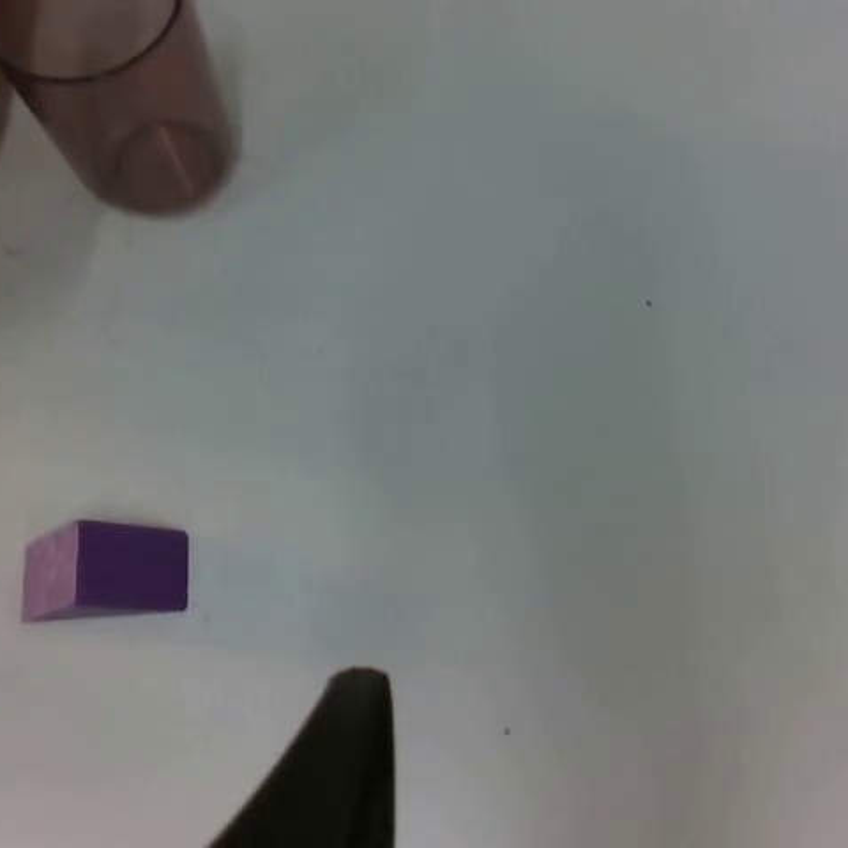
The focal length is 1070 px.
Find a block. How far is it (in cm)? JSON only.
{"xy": [89, 569], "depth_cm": 36.3}
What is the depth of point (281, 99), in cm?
45.4
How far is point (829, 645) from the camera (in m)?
0.377
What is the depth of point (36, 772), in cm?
37.2
